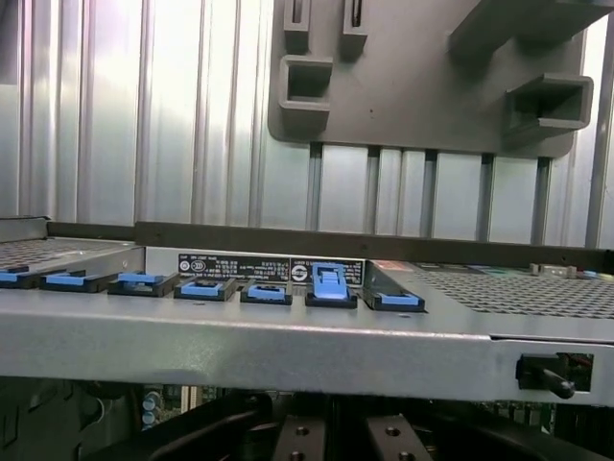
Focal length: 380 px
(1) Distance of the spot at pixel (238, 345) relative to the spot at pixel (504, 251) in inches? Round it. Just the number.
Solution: 8
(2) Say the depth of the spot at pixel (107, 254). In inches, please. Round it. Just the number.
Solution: 8
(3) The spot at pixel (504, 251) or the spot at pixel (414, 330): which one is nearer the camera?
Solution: spot at pixel (414, 330)
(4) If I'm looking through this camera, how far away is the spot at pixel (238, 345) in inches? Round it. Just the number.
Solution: 4
